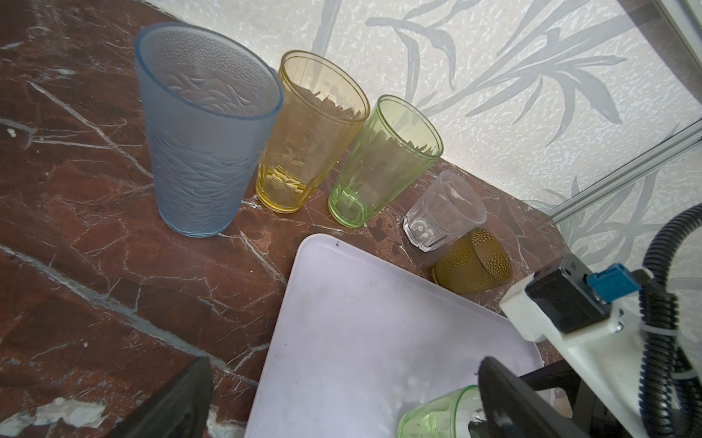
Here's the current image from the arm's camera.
Guess how far the point at 248,39 is from the lens. [centimetres] Digits only. 46.4
Guess how far the point at 391,146 is from the lens. [centimetres] Digits only. 25.1
Guess how far the point at 582,336 is from the lens. [centimetres] Digits only. 14.4
Guess how far the point at 573,330 is from the lens. [centimetres] Digits only. 14.8
